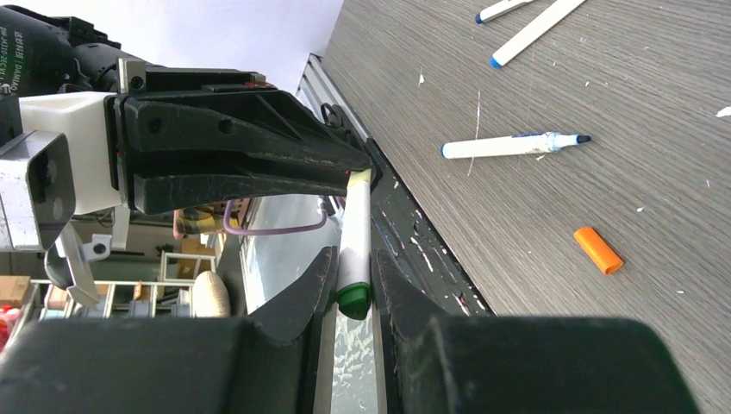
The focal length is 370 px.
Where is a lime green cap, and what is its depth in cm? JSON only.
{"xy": [353, 295], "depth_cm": 11.6}
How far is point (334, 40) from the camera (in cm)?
65.7
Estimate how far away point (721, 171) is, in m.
0.190
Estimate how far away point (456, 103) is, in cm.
36.7
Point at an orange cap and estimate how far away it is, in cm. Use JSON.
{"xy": [592, 243], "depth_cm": 23.1}
